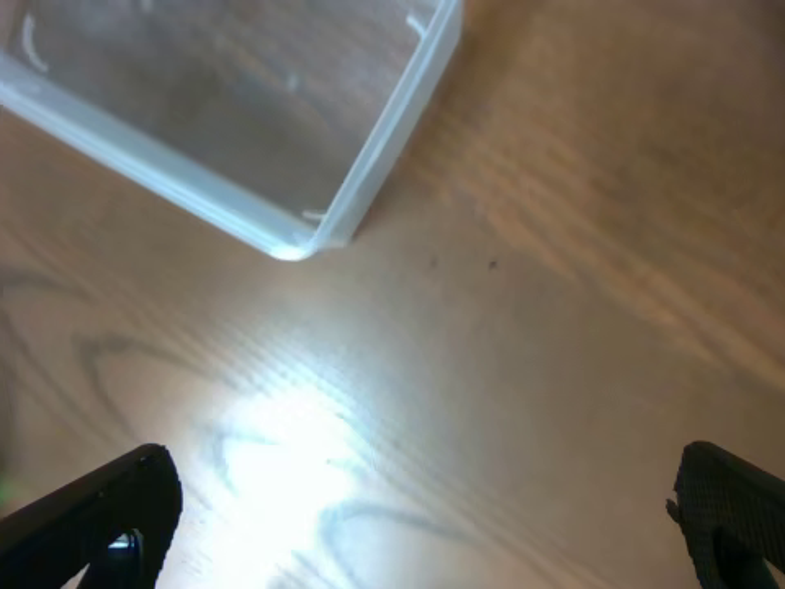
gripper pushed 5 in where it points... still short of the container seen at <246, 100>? yes
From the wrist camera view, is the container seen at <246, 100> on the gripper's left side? yes
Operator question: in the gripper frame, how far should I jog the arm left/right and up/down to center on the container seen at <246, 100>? left: 4.6 in and up: 1.6 in
